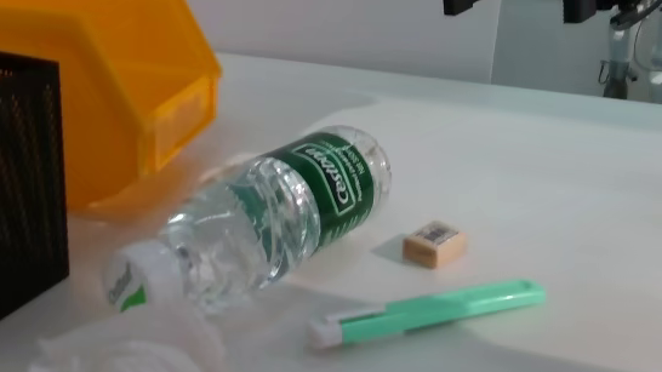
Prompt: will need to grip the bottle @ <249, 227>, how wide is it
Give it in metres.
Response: Best guess: 0.056 m.

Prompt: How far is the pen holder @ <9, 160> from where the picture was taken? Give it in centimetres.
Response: It's about 31.1 cm away.

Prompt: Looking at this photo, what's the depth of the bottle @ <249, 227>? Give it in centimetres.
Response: Somewhere near 33.9 cm.

